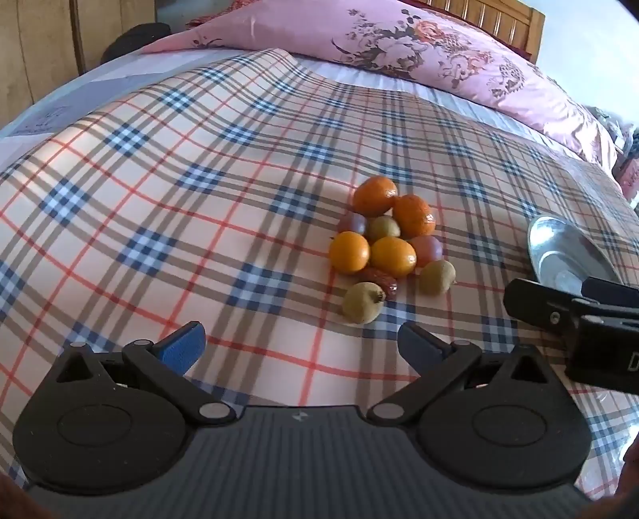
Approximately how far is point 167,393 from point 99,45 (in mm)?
2115

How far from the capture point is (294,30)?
2.040ft

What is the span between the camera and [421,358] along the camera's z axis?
106 millimetres

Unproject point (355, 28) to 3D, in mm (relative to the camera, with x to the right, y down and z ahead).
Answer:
(132, -583, 603)

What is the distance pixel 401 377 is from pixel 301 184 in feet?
0.680

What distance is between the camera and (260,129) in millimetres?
367

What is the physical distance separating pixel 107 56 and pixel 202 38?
1.184 m

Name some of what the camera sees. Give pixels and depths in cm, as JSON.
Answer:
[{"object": "red date", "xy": [380, 277], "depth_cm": 21.6}, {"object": "plaid cloth", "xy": [159, 199], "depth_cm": 25.4}]

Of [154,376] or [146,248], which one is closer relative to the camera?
[154,376]

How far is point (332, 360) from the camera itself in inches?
7.18

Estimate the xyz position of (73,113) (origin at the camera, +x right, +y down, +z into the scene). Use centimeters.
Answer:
(-48.4, -29.2, 42.7)

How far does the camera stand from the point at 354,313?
0.638 feet

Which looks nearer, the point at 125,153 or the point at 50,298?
the point at 50,298

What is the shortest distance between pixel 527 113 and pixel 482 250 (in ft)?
2.418

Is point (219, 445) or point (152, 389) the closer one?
point (219, 445)

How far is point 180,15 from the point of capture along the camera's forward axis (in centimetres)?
157.7

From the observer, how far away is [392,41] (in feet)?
1.979

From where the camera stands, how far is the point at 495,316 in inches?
8.28
